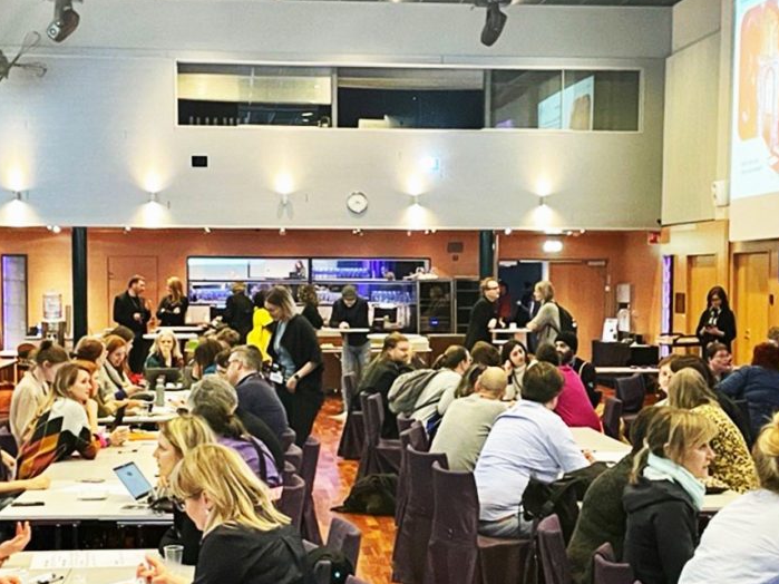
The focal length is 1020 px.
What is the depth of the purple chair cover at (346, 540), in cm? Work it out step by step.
Edge pixels: (334, 514), (356, 573)
Actual size ~ 21.7 cm
Size in the image = sqrt((356 - 334)**2 + (573 - 514)**2) = 63 px
Distance = focal length * actual size / size in the image = 1020 * 21.7 / 63 = 351.3 cm
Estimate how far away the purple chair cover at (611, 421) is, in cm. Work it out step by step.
Edge pixels: (611, 396), (611, 437)
Actual size ~ 31.3 cm
Size in the image = 437 - 396 = 41 px
Distance = focal length * actual size / size in the image = 1020 * 31.3 / 41 = 778.7 cm
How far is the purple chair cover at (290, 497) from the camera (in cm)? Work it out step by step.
Edge pixels: (299, 476), (293, 525)
Actual size ~ 22.9 cm
Size in the image = sqrt((299 - 293)**2 + (525 - 476)**2) = 49 px
Distance = focal length * actual size / size in the image = 1020 * 22.9 / 49 = 476.7 cm
